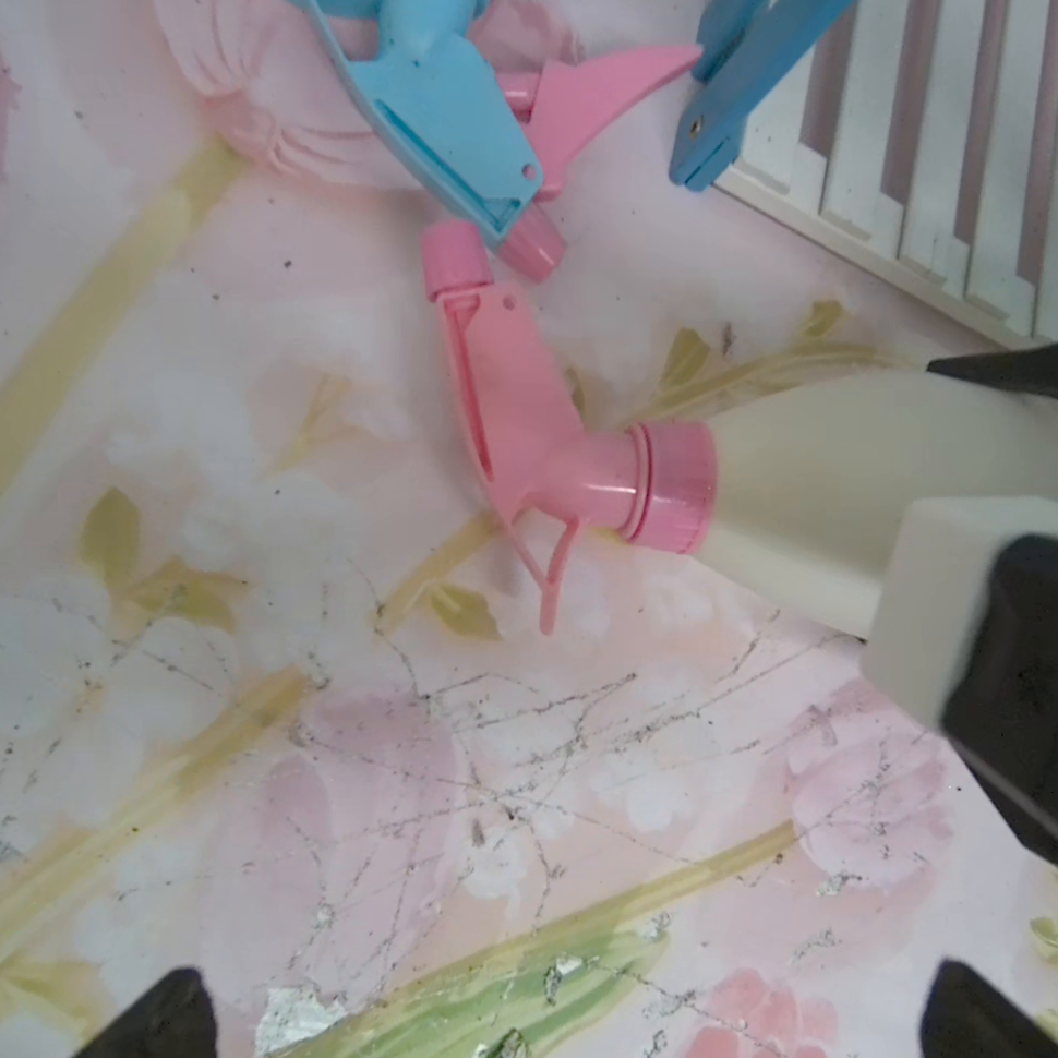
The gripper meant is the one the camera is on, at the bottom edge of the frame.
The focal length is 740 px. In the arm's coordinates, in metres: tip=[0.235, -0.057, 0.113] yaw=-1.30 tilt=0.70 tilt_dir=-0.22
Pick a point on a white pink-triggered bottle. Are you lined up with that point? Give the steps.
White pink-triggered bottle: at (781, 487)
Where the gripper would land, going straight down: (425, 856)
Gap right in the picture ~ 0.071 m
Gap up in the picture ~ 0.082 m
Picture right, in the arm's axes = (cos(yaw), sin(yaw)) = (cos(-1.30), sin(-1.30)) = (0.267, -0.964)
Picture up, in the arm's axes = (-sin(yaw), cos(yaw)) = (0.964, 0.267)
Move = gap right * picture right + gap up * picture up = 0.071 * (0.267, -0.964) + 0.082 * (0.964, 0.267) = (0.098, -0.047) m
Goal = tip + move = (0.235, -0.057) + (0.098, -0.047) = (0.333, -0.104) m
Length of the move = sqrt(0.098**2 + (-0.047)**2) = 0.109 m
Lined up (within 0.02 m)? 0.109 >= 0.02, so no
